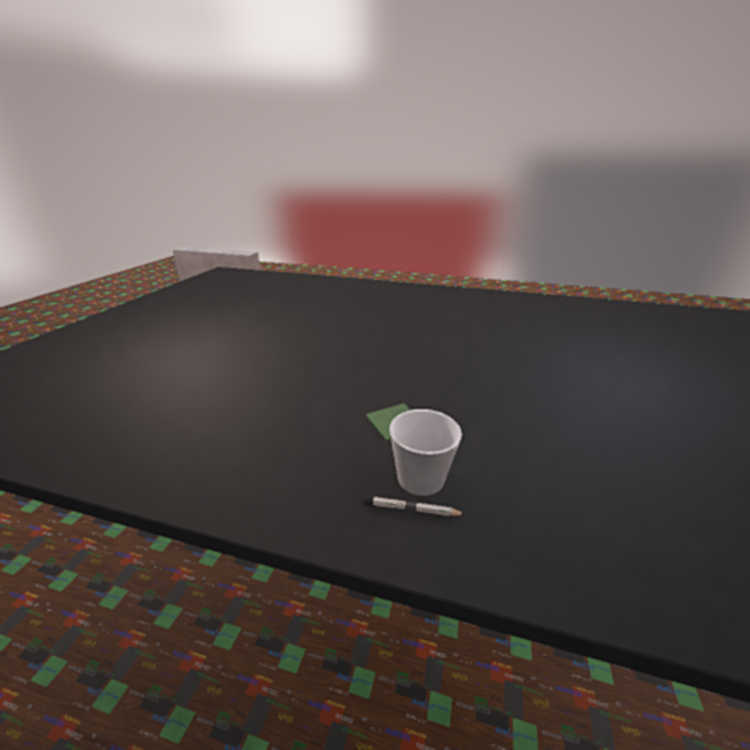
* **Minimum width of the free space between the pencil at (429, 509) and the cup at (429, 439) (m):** 0.02
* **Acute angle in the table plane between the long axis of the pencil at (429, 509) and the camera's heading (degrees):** 80
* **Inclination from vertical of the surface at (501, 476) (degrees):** 90
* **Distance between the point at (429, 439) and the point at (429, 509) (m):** 0.10
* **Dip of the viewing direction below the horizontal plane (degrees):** 30
